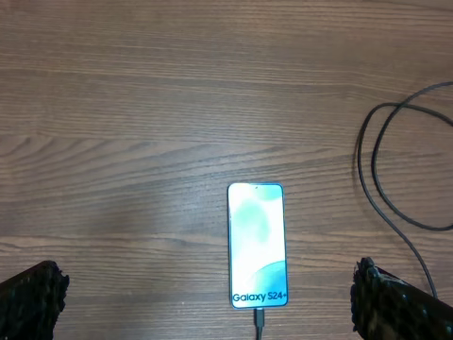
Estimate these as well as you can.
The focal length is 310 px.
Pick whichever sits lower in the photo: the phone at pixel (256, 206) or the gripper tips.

the gripper tips

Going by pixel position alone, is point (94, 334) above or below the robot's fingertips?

below

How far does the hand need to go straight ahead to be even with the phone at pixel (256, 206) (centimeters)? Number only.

27.4

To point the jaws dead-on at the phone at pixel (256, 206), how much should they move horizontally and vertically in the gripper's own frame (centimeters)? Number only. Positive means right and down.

[5.8, 14.9]

